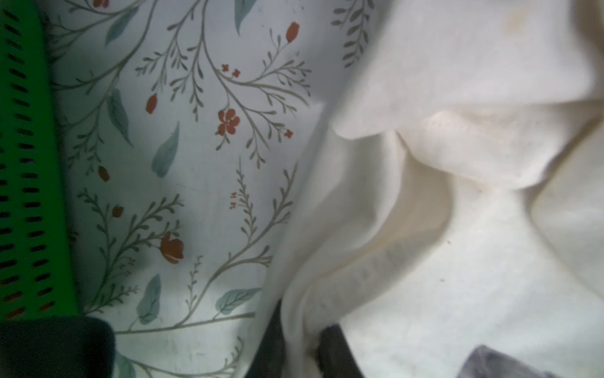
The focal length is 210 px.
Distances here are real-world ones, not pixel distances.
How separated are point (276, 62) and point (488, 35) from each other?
0.082 meters

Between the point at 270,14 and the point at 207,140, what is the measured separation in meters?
0.068

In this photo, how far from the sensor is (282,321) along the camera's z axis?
78mm

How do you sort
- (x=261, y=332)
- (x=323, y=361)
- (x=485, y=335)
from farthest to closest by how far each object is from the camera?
(x=261, y=332)
(x=485, y=335)
(x=323, y=361)

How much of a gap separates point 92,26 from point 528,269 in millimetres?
248

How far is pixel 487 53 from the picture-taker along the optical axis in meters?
0.066

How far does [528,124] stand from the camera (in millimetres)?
69

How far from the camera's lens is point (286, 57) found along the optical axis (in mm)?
104

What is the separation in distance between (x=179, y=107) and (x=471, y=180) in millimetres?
141

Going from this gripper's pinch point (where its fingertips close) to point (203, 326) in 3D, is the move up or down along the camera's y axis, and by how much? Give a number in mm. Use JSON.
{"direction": "down", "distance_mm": 21}

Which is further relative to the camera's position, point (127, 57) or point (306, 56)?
point (127, 57)

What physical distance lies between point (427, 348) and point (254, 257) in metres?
0.087

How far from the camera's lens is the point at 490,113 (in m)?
0.070

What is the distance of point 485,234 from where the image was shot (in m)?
0.081

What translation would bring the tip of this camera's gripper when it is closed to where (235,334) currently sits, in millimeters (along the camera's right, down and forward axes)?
(-35, 23, 21)

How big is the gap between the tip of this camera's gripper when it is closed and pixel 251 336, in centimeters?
3.8

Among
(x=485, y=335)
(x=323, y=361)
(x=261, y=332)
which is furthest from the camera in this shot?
(x=261, y=332)

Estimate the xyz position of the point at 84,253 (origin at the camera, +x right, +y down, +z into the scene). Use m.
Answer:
(-0.139, 0.038, 0.134)

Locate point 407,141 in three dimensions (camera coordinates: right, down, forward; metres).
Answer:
(0.041, -0.017, 0.082)

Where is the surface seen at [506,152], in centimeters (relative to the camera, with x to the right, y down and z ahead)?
(6.9, -1.2, 7.2)

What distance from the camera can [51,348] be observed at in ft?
0.248

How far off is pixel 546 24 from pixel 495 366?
11.4 cm

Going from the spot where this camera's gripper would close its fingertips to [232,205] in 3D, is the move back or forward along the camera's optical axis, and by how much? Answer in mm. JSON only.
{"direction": "forward", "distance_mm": 19}

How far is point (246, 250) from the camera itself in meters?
0.112

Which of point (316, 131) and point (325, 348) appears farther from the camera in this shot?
point (316, 131)

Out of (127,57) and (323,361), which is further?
(127,57)

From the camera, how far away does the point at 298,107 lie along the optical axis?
10.4 centimetres
